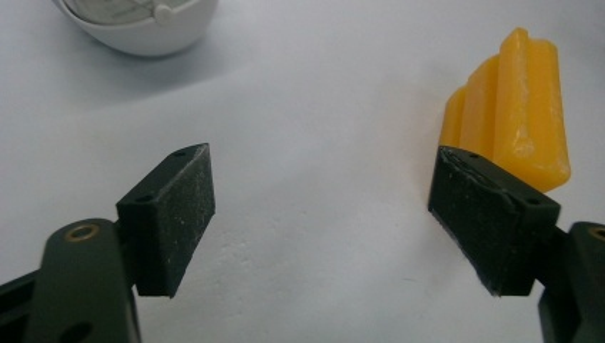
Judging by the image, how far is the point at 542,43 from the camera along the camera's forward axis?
177 millimetres

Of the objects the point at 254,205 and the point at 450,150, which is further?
the point at 254,205

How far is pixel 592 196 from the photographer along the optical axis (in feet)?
0.75

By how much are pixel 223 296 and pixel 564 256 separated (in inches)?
4.96

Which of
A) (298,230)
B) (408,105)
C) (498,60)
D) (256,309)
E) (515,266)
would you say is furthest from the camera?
(408,105)

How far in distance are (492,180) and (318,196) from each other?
106mm

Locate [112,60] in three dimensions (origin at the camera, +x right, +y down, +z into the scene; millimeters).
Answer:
(-119, -69, 193)

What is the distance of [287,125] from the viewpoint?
197 millimetres

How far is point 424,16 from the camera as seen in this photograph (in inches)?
11.46

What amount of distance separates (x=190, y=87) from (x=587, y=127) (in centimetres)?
32.7

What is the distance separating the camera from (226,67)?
0.21 m

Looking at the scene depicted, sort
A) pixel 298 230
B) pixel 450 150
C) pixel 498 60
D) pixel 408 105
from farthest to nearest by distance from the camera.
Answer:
pixel 408 105 → pixel 498 60 → pixel 298 230 → pixel 450 150

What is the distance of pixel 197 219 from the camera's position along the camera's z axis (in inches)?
3.72

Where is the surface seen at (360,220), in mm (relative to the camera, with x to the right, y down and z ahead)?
(34, 28, 176)

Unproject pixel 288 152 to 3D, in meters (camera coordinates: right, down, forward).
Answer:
(-0.007, -0.011, 0.187)

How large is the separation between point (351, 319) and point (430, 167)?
112 millimetres

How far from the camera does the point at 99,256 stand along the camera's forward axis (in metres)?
0.06

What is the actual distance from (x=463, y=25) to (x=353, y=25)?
120 mm

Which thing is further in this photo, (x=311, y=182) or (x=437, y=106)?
(x=437, y=106)

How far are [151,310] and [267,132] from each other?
0.366ft

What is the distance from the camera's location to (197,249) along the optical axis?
15.0cm

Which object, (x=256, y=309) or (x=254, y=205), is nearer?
(x=256, y=309)

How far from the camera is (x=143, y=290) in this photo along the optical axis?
0.07m
